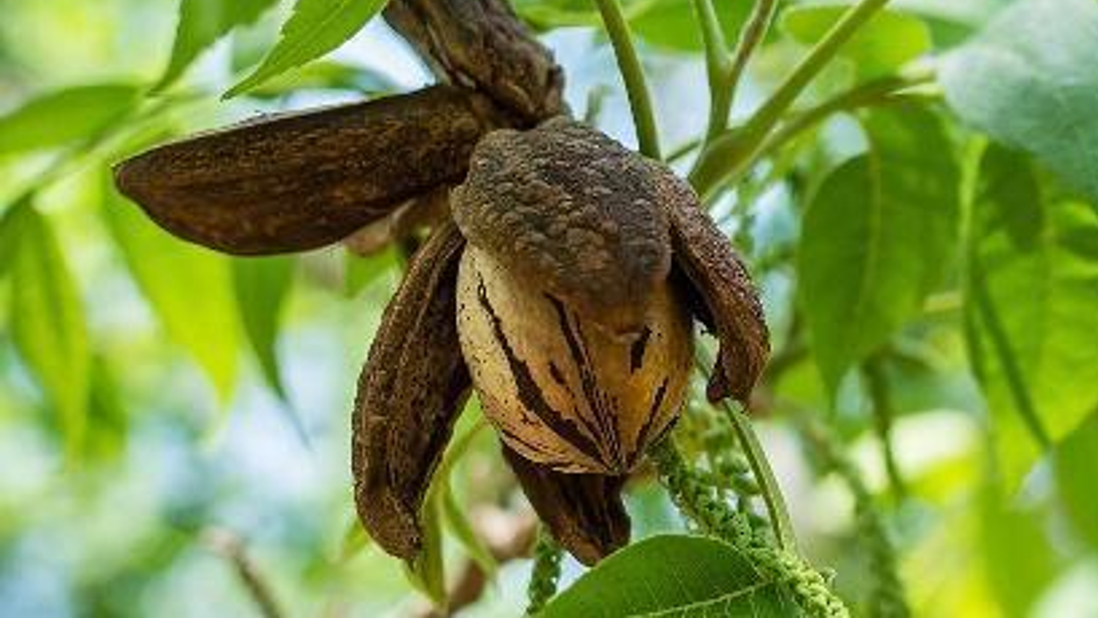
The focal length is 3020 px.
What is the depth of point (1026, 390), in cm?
41.2
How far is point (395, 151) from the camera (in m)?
0.344
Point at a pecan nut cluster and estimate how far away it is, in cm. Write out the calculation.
Pixel: (487, 267)
Endpoints: (310, 111), (669, 423)
Apparent size = √((669 - 310)² + (423 - 111)²) = 476 px
Real size ≈ 5.1 cm
Depth = focal length × real size / apparent size = 3020 × 5.1 / 476 = 32.4 cm
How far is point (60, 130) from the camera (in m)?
0.455
